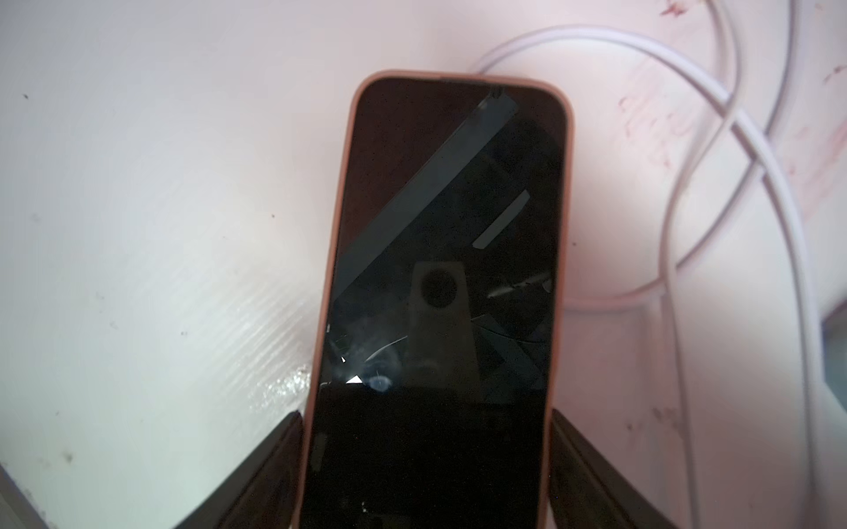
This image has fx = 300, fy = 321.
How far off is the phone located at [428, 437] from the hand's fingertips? Approximately 1.0 centimeters
